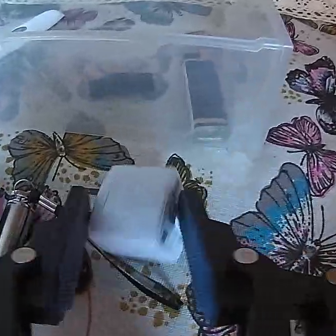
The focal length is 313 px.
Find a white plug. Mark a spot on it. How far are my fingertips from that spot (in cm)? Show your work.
Where the fingertips would meet: pixel (135, 207), depth ≈ 12.9 cm
White plug: pixel (137, 220), depth ≈ 10.9 cm
Forward = object depth - fingertip depth = 10.9 - 12.9 = -2.0 cm
Right of the fingertips ≈ 0.1 cm
Down from the fingertips ≈ -0.1 cm
Straight-line distance = √(forward² + right² + down²) = √((-2.0)² + 0.1² + (-0.1)²) = 2.0 cm
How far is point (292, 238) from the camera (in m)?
0.127
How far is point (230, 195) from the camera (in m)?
0.150
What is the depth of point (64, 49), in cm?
14.0
